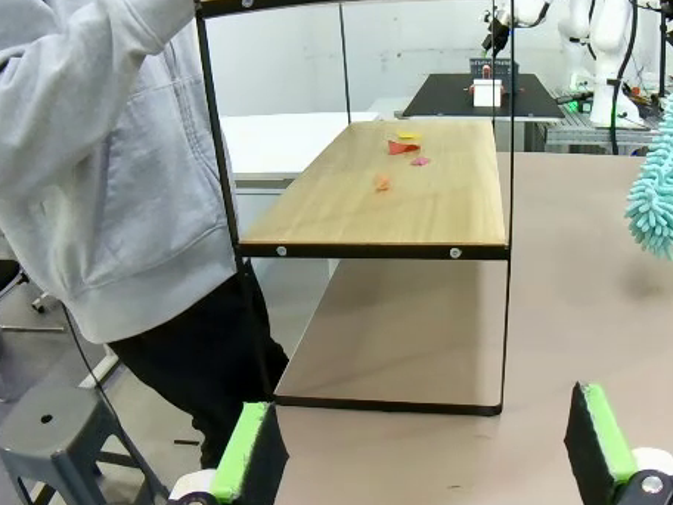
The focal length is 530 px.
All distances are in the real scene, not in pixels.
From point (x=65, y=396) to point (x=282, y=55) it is 239.7cm.
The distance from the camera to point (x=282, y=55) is 295.2cm.
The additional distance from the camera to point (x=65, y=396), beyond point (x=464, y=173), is 58.6cm.
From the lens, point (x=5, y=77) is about 36.4cm away.
